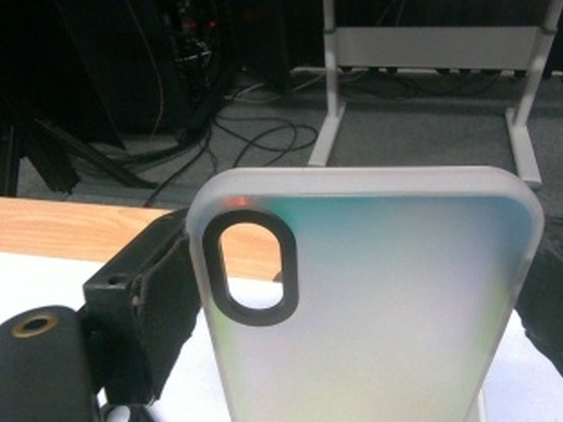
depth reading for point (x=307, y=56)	197.7 centimetres
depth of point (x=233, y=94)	199.8 centimetres
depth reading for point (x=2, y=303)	36.9 centimetres
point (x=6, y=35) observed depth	126.1 centimetres
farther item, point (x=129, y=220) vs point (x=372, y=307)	point (x=129, y=220)
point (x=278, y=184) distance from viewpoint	7.2 centimetres
